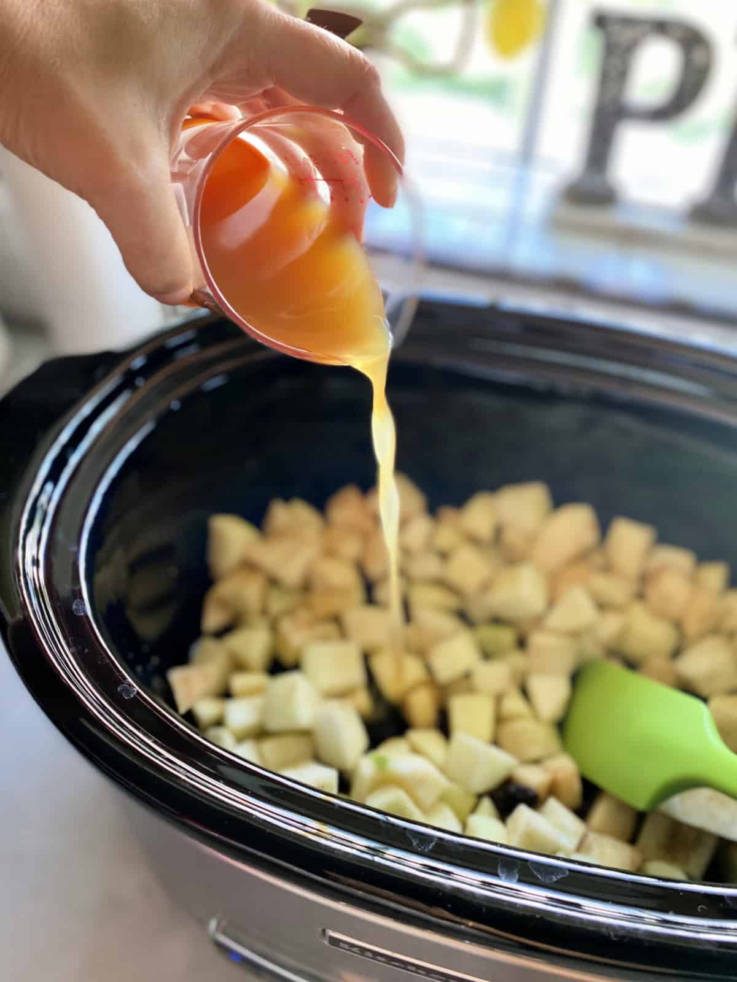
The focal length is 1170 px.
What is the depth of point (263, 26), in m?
0.317
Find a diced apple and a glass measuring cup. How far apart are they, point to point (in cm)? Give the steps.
Diced apple: at (399, 777), depth ≈ 39.1 cm
Glass measuring cup: at (315, 197), depth ≈ 35.6 cm
Gap in the image plane ≈ 18.6 cm
Depth gap = 39.1 − 35.6 = 3.5 cm
Total distance = √(gap in the image plane² + depth gap²) = √(18.6² + 3.5²) = 18.9 cm
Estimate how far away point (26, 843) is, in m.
0.398
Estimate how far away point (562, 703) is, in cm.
44.8
